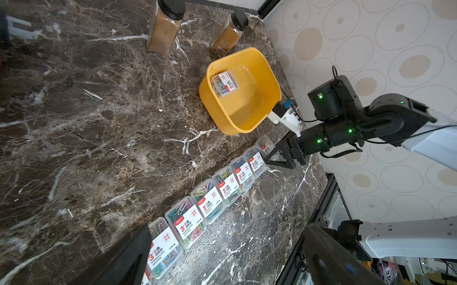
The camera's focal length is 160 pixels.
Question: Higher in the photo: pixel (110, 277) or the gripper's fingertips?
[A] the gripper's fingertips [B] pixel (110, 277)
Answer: [A]

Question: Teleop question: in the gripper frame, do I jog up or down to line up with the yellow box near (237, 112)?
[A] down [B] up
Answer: [A]

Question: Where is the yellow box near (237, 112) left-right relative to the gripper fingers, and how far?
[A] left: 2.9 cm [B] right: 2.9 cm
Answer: [B]

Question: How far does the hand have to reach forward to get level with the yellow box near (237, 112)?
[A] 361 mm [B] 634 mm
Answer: [A]

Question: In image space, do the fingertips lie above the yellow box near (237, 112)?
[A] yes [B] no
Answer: [B]

